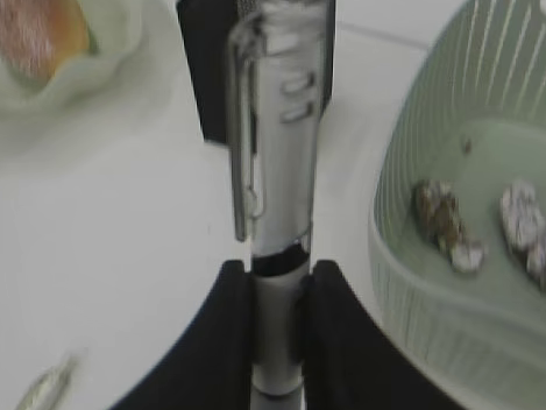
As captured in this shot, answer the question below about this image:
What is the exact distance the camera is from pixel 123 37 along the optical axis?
45.0 cm

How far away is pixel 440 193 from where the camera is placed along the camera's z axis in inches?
13.05

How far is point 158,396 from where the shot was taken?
0.075m

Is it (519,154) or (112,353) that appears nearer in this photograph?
(112,353)

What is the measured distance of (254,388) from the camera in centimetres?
12.4

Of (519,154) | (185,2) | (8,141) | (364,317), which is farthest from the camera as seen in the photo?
(8,141)

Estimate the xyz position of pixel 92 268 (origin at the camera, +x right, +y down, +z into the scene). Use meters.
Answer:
(-0.106, 0.037, 0.345)

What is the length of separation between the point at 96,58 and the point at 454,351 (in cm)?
27.3

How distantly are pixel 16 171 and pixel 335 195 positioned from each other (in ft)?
0.706

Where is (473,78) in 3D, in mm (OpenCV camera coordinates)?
(128, -81, 360)

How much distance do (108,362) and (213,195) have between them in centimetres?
11.6

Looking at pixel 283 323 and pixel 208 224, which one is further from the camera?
pixel 208 224

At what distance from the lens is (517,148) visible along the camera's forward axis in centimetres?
36.9

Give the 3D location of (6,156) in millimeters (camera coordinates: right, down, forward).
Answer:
(-184, -34, 398)

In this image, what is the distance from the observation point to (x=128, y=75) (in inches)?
17.16

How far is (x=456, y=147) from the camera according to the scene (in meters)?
0.372

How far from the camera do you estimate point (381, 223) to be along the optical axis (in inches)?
10.63

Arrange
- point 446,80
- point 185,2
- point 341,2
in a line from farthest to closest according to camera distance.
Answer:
point 341,2
point 446,80
point 185,2

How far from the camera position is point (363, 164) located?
1.229ft

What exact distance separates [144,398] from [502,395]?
0.252 metres

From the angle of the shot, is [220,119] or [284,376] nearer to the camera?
[284,376]

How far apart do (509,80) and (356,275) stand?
0.162m

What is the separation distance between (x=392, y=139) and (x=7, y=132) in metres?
0.285
